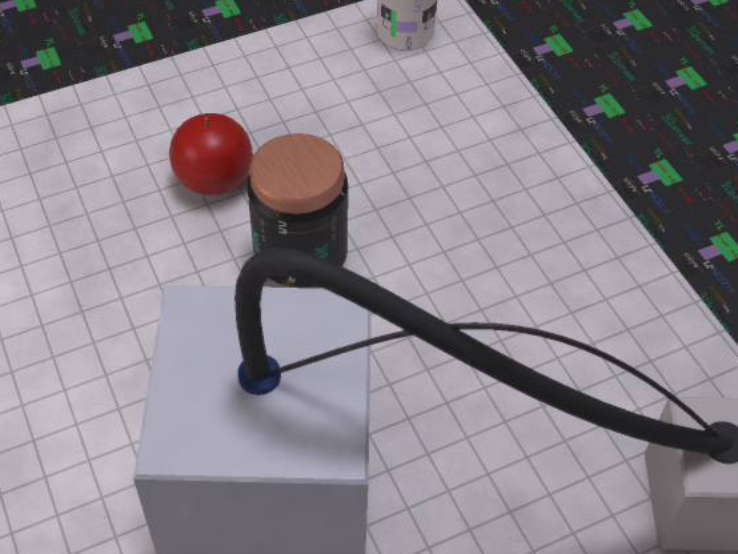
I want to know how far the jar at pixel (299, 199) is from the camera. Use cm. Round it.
79
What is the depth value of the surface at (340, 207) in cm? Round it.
81
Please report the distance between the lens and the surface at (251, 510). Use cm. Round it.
64
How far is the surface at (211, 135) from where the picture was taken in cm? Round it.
88
